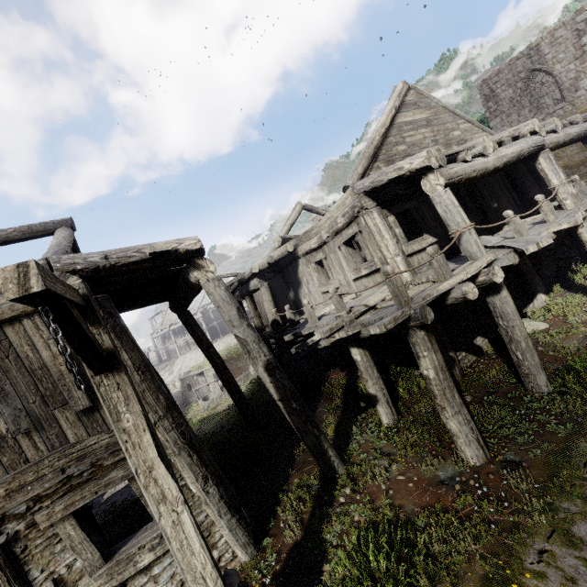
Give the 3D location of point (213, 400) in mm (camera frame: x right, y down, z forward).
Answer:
(-6656, 8863, 24344)

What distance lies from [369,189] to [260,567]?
828cm

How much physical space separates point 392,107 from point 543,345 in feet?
27.7

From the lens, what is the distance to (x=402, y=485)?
509 centimetres

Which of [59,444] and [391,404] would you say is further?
[391,404]

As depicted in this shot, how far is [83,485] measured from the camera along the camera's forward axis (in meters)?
4.26

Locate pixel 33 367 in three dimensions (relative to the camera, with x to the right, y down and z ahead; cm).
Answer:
(-390, 111, 440)

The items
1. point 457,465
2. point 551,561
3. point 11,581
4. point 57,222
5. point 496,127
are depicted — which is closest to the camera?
point 551,561

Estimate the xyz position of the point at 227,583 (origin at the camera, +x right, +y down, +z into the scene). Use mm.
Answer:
(-723, 3157, 3191)

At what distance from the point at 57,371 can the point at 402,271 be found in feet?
19.1

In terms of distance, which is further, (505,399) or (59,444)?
(505,399)

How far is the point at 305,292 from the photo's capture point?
13.1m

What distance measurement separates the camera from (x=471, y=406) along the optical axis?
6.42m

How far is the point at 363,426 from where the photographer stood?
23.9 feet

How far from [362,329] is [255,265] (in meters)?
6.08

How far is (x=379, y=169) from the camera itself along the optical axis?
30.4ft

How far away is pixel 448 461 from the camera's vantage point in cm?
518

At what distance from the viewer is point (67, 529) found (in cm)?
408

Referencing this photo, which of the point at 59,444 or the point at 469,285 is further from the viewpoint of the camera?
the point at 469,285

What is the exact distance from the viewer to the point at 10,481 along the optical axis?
3.97 m

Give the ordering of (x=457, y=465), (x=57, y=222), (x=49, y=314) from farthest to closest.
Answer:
(x=57, y=222), (x=457, y=465), (x=49, y=314)

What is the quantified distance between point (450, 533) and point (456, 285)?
3.72 metres

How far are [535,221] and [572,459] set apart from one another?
22.9 feet
